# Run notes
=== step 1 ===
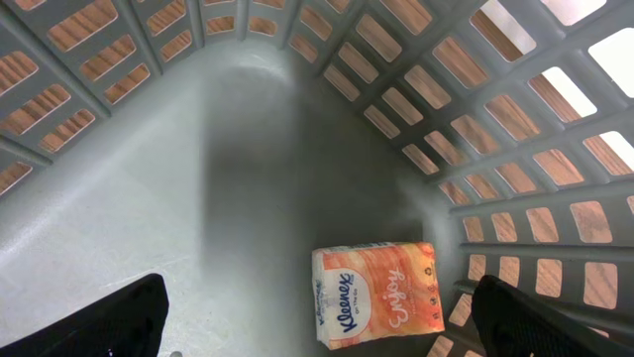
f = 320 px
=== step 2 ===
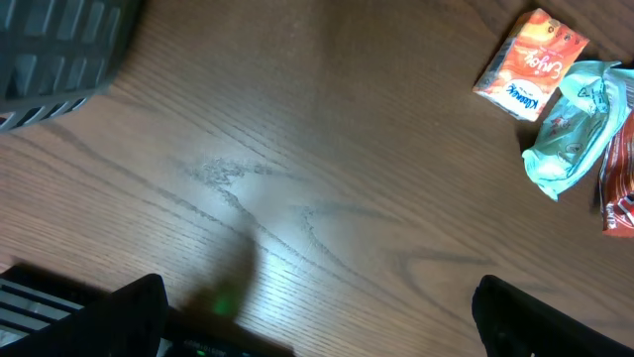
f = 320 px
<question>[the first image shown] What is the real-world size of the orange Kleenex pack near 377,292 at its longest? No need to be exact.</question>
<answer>7 cm</answer>
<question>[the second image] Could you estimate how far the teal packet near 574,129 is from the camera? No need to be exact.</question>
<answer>27 cm</answer>
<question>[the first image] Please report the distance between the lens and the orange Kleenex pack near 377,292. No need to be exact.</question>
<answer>18 cm</answer>
